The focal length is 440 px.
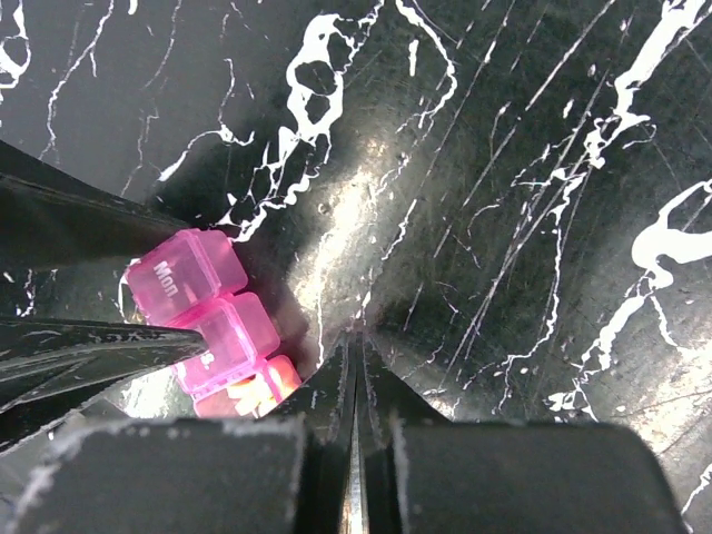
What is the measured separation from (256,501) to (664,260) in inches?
5.52

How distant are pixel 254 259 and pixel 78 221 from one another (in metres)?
0.062

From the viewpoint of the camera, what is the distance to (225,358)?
162mm

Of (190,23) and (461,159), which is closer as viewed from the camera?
(461,159)

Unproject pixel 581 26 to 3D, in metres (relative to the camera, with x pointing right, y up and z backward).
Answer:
(0.065, 0.072, -0.127)

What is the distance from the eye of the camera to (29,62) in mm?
199

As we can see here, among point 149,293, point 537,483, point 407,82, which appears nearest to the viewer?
point 537,483

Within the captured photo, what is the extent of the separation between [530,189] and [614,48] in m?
0.045

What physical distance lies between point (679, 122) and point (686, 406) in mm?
86

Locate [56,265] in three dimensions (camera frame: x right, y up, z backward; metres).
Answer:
(-0.118, 0.002, -0.168)

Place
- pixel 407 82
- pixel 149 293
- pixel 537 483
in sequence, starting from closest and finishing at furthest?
pixel 537 483, pixel 407 82, pixel 149 293

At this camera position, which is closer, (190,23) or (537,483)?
(537,483)

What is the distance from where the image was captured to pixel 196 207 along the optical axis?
0.182 meters

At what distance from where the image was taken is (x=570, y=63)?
5.08 inches

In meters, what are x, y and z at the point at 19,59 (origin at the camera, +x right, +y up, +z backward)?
(-0.158, 0.099, -0.200)

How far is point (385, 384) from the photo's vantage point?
0.099 m

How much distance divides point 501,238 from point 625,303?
0.140 feet

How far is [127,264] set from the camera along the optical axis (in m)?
0.199

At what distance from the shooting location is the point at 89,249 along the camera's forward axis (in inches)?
6.42

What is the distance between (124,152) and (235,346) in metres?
0.103

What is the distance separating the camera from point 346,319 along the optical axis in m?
0.167

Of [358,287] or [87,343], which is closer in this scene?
[87,343]

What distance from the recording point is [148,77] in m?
0.179
